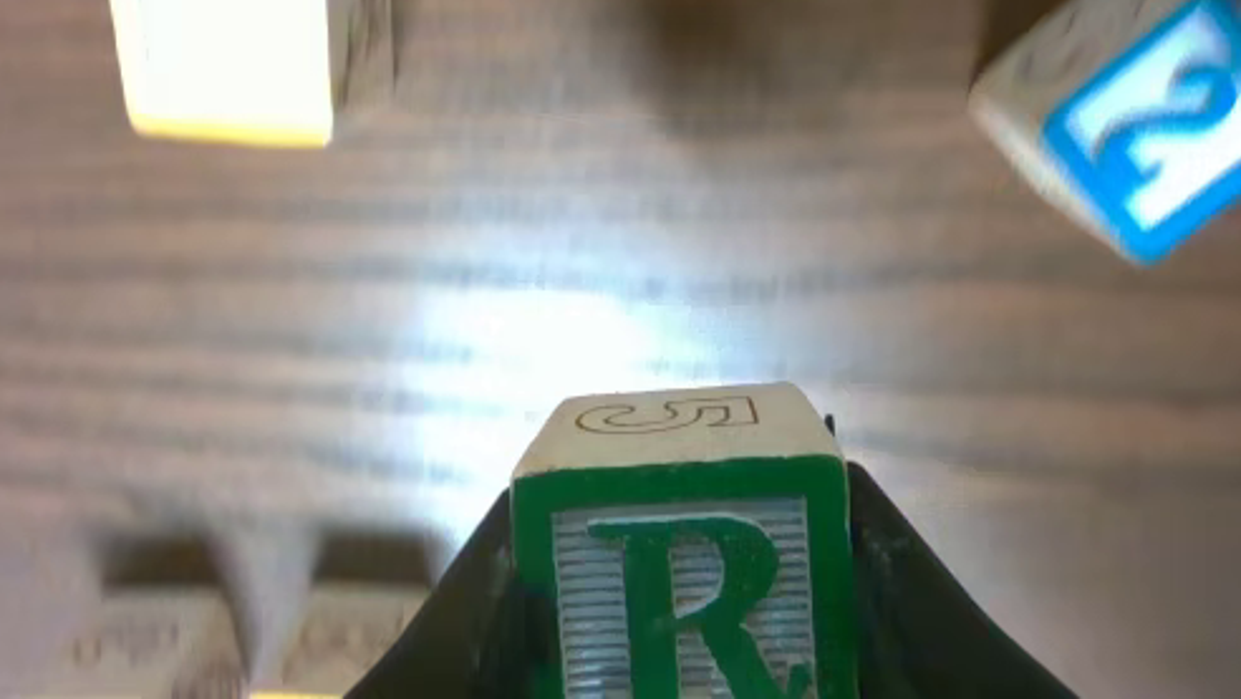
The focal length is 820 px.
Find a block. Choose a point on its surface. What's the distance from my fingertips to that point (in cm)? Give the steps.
Where the fingertips would meet: pixel (656, 541), depth ≈ 9.5 cm
Block: pixel (1133, 104), depth ≈ 11.3 cm
Forward = object depth − fingertip depth = 11.3 − 9.5 = 1.8 cm
Right of the fingertips ≈ 6.6 cm
Down from the fingertips ≈ -5.4 cm
Distance = √(forward² + right² + down²) = √(1.8² + 6.6² + (-5.4)²) = 8.7 cm
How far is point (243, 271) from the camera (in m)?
0.158
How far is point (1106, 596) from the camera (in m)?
0.184
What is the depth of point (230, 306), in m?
0.160
